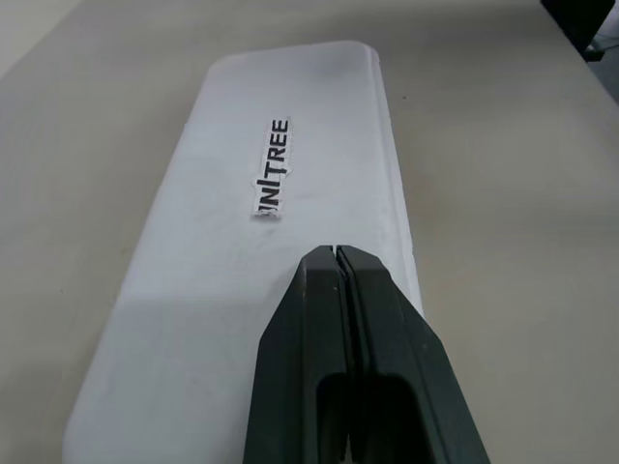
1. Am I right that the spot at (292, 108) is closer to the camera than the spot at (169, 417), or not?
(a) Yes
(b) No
(b)
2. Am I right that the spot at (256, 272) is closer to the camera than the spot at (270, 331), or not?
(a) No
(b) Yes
(a)
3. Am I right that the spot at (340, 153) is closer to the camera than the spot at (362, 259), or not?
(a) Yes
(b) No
(b)
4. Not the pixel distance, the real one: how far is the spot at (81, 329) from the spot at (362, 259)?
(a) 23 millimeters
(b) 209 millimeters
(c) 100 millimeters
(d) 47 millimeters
(c)
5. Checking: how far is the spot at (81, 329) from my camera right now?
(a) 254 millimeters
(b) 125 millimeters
(b)
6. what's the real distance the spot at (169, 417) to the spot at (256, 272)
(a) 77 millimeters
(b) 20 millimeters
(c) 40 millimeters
(c)
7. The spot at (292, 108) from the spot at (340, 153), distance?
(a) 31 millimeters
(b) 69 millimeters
(a)
